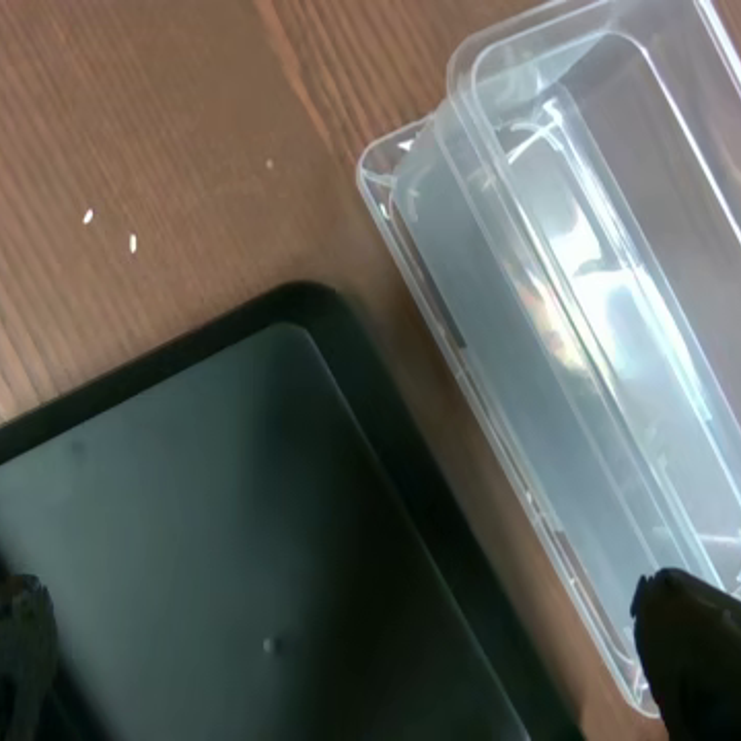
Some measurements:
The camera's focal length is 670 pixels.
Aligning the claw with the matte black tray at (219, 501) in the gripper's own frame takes 53 mm left and 107 mm down.
